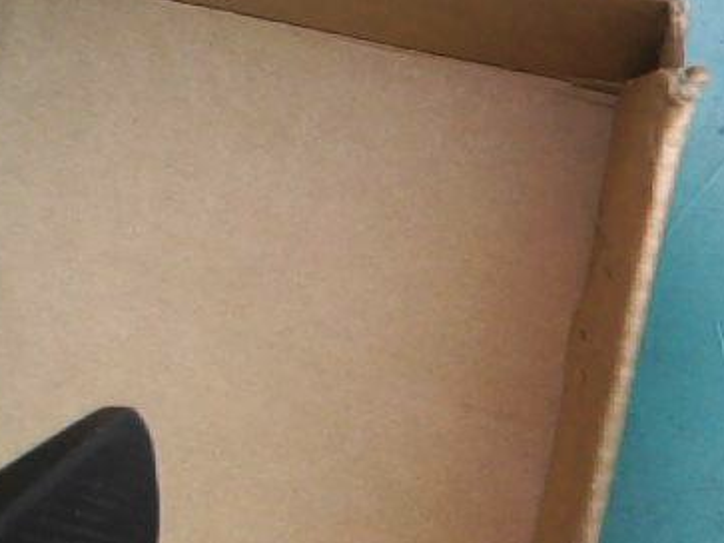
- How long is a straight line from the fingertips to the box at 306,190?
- ~16.9 centimetres
